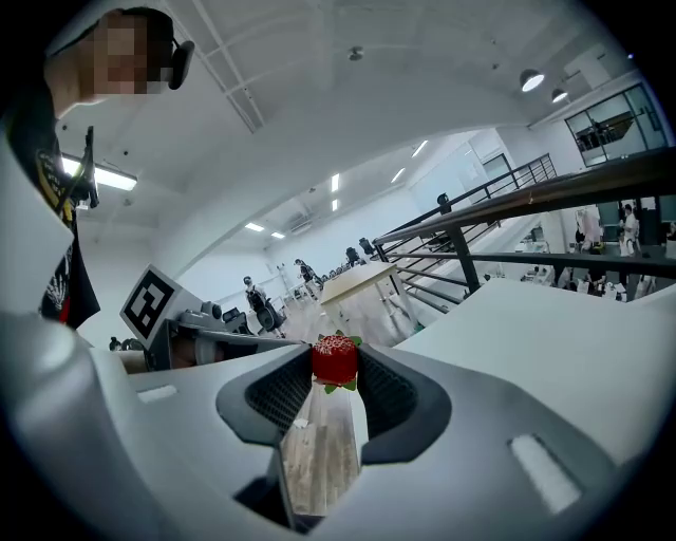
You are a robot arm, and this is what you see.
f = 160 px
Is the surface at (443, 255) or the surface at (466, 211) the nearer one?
surface at (466, 211)
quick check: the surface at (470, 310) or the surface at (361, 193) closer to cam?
surface at (470, 310)
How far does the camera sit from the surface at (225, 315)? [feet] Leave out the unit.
7.8
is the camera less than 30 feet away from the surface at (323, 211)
yes
